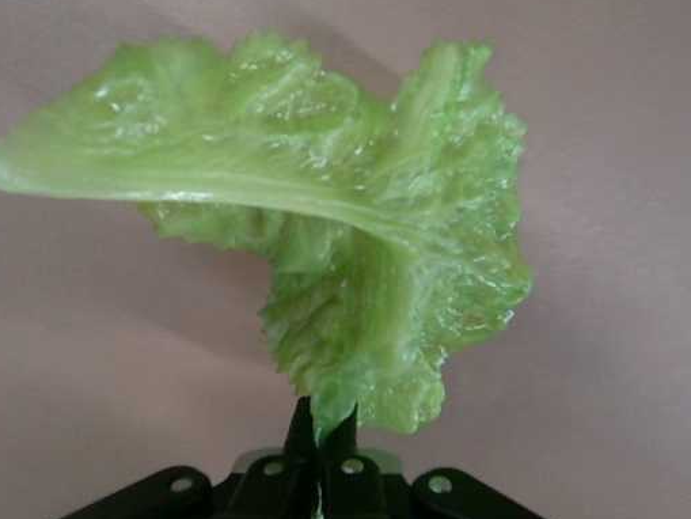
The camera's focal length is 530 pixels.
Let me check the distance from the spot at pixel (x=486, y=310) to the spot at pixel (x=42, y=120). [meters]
0.126 meters.

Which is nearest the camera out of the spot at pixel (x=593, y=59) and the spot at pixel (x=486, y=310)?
The spot at pixel (x=486, y=310).

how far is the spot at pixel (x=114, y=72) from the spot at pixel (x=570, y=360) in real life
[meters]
0.207 meters.

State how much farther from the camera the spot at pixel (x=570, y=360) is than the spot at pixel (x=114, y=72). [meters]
0.111 meters.

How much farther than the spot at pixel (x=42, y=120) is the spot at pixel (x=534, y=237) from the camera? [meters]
0.097 meters.

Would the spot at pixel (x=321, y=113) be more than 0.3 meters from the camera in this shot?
No.

